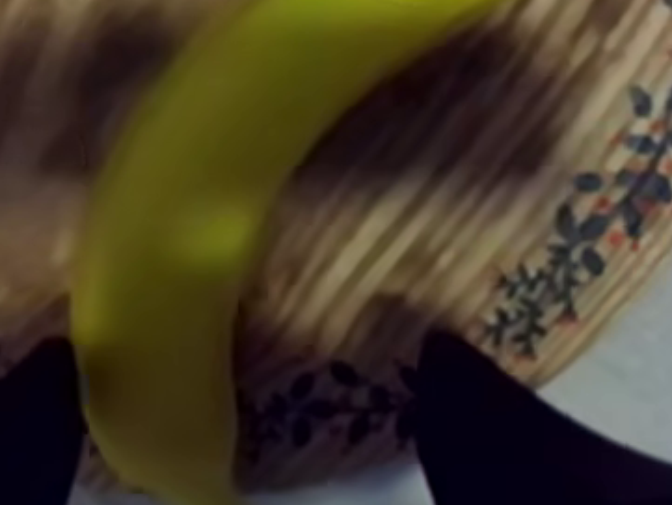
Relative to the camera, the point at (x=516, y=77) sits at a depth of 16.9 centimeters.
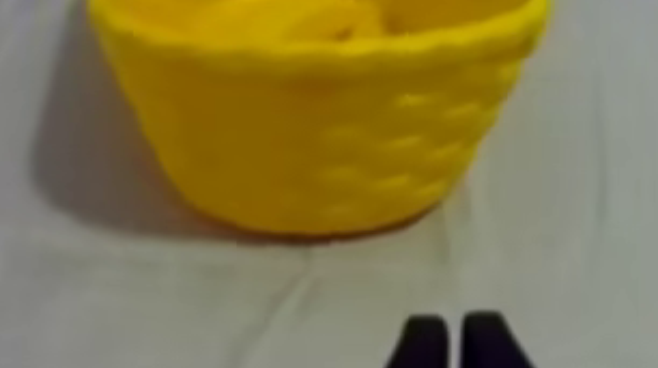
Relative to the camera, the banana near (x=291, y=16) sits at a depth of 51.5 centimeters.
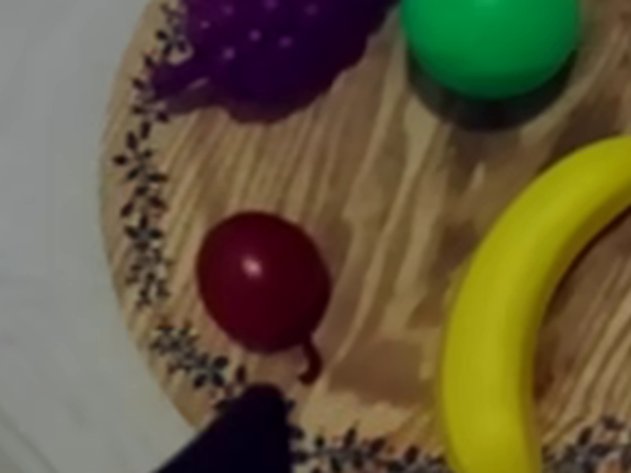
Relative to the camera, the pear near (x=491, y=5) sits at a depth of 29.8 centimeters.
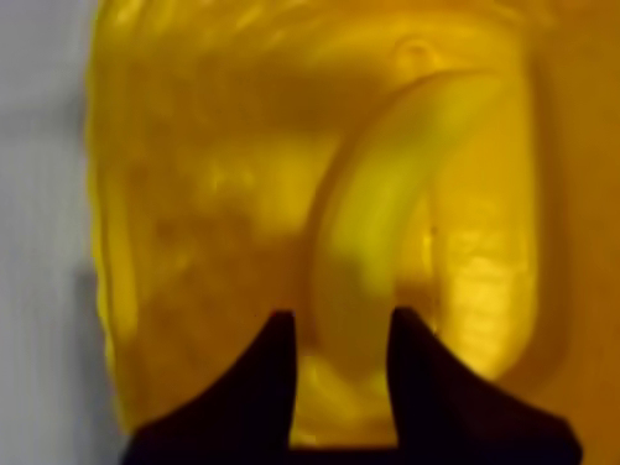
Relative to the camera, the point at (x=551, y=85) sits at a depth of 18.9 centimeters.
